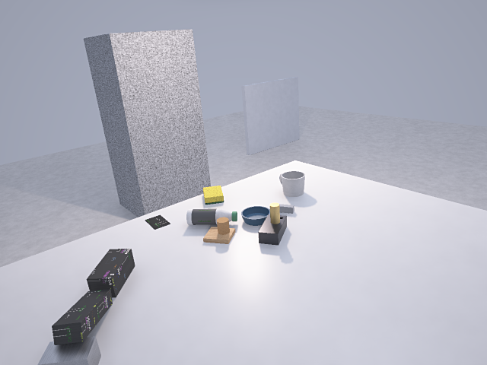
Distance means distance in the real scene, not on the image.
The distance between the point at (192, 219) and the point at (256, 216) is 193 millimeters.
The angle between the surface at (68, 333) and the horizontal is 72°.
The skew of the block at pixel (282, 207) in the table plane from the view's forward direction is 66°.
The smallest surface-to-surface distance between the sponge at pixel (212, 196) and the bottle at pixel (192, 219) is 112 millimeters.
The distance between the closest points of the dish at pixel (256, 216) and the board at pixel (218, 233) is 47 millimeters.
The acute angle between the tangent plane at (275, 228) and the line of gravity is 89°.
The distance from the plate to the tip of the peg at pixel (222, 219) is 38 millimeters.
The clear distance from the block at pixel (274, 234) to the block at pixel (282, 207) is 82 millimeters.
